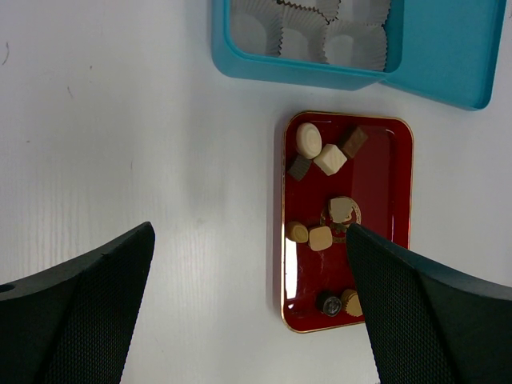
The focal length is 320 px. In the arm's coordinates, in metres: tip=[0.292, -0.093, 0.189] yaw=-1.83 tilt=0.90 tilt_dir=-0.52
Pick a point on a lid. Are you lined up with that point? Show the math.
Lid: at (452, 36)
Where the gripper would land, going straight down: (198, 208)
Gap right in the image ~ 0.324 m
Gap up in the image ~ 0.214 m
Image right, in the arm's axes = (cos(yaw), sin(yaw)) = (cos(-1.83), sin(-1.83)) = (-0.256, -0.967)
Image up, in the arm's axes = (-sin(yaw), cos(yaw)) = (0.967, -0.256)
Move = gap right * image right + gap up * image up = 0.324 * (-0.256, -0.967) + 0.214 * (0.967, -0.256) = (0.124, -0.368) m
Goal = tip + move = (0.292, -0.093) + (0.124, -0.368) = (0.416, -0.461) m
Distance to move = sqrt(0.124**2 + (-0.368)**2) = 0.388 m
Lined up (within 0.02 m)? 0.388 >= 0.02, so no
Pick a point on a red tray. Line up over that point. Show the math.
Red tray: at (376, 179)
Where the gripper would land, going straight down: (198, 208)
Gap right in the image ~ 0.212 m
Gap up in the image ~ 0.029 m
Image right, in the arm's axes = (cos(yaw), sin(yaw)) = (cos(-1.83), sin(-1.83)) = (-0.256, -0.967)
Image up, in the arm's axes = (-sin(yaw), cos(yaw)) = (0.967, -0.256)
Move = gap right * image right + gap up * image up = 0.212 * (-0.256, -0.967) + 0.029 * (0.967, -0.256) = (-0.026, -0.212) m
Goal = tip + move = (0.292, -0.093) + (-0.026, -0.212) = (0.266, -0.305) m
Distance to move = sqrt((-0.026)**2 + (-0.212)**2) = 0.214 m
Lined up to begin with (within 0.02 m)? 0.214 >= 0.02, so no
